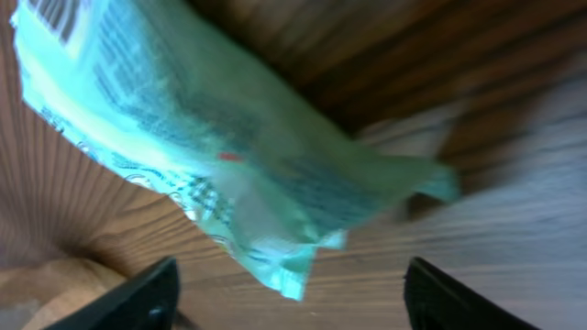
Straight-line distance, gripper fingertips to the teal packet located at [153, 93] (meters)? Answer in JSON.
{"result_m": 0.066}
